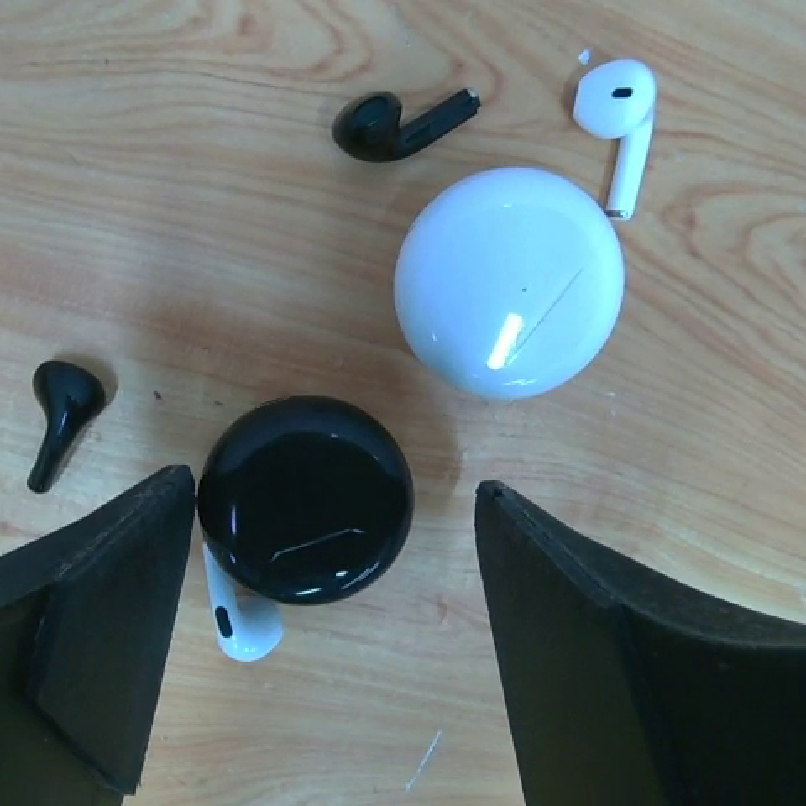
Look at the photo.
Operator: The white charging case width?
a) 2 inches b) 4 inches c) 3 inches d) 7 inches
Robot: a
